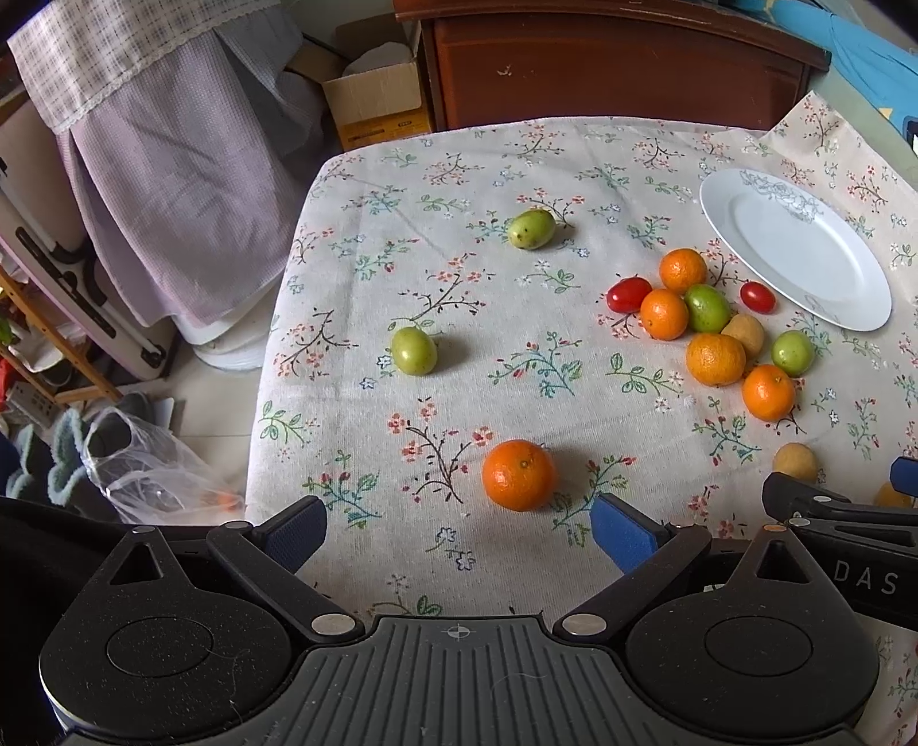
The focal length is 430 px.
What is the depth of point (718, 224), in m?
0.265
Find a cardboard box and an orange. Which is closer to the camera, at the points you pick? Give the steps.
Cardboard box: at (380, 104), depth: about 45.0 cm
Orange: at (517, 472), depth: about 17.6 cm
Comparison: 17.6 < 45.0
Closer to the camera: orange
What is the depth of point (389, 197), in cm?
33.6
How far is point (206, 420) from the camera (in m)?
0.636
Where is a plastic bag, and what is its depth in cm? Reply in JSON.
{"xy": [151, 475], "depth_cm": 38.2}
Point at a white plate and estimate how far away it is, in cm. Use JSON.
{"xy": [789, 237], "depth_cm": 27.1}
